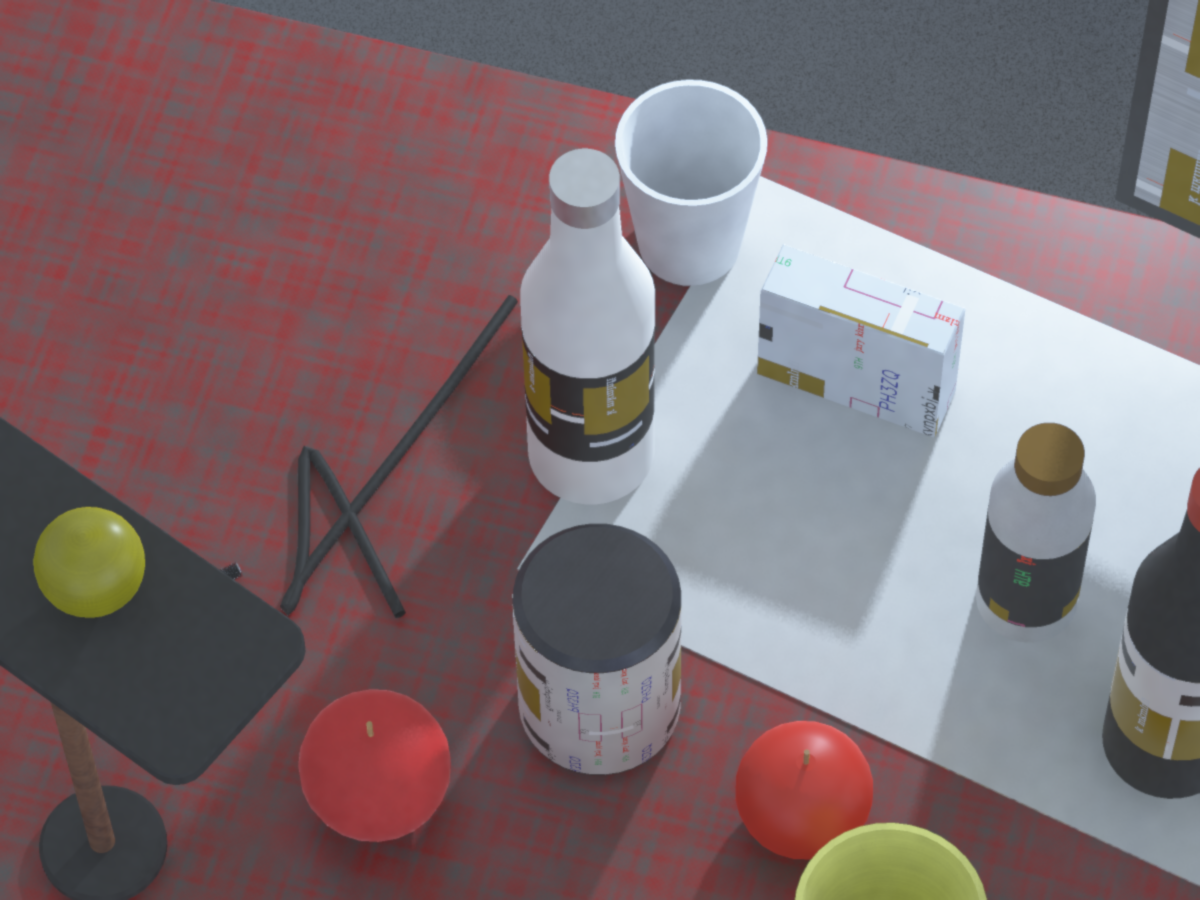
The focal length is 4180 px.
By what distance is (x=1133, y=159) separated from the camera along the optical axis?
189.9cm

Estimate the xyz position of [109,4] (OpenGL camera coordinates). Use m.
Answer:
(-0.249, 0.226, -2.122)

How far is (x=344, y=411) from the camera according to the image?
1.999 metres

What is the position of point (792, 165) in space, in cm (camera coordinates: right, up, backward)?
(9.5, 14.1, -206.8)

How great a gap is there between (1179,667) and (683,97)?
1.291 ft

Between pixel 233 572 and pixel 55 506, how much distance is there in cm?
29.6

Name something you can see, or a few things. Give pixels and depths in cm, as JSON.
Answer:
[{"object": "ball", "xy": [89, 562], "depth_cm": 159.7}, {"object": "can", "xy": [598, 648], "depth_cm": 181.0}]

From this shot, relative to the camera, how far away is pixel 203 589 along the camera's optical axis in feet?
5.368

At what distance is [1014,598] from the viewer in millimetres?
1898

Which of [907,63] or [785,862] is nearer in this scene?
[785,862]

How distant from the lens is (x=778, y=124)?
321.9cm

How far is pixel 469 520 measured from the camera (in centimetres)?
196.9

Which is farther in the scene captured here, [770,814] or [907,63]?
[907,63]

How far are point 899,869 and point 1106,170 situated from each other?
1.450 meters

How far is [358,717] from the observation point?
1.849 meters

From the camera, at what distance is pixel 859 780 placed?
1846 millimetres

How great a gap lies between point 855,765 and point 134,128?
51.4 cm

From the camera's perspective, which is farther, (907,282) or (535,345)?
(907,282)
